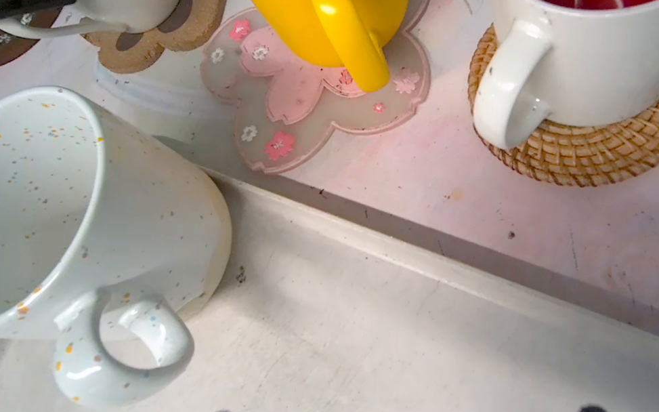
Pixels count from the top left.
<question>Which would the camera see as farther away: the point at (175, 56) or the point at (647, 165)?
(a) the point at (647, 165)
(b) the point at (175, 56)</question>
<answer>(b) the point at (175, 56)</answer>
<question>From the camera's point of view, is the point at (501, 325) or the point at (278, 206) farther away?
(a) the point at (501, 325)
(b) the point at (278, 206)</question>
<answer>(b) the point at (278, 206)</answer>
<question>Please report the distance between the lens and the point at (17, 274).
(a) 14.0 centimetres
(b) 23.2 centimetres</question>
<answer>(b) 23.2 centimetres</answer>
